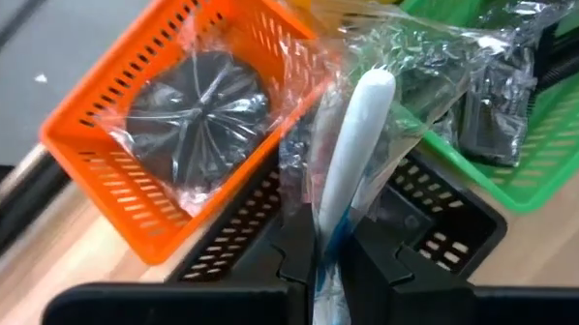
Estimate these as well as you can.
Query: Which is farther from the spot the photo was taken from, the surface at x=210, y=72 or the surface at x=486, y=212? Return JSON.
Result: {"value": "surface at x=210, y=72"}
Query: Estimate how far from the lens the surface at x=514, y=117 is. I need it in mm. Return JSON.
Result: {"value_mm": 164}
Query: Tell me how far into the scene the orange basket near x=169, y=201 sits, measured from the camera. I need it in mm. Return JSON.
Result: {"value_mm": 214}
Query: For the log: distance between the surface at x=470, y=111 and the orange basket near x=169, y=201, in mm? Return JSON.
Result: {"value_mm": 194}
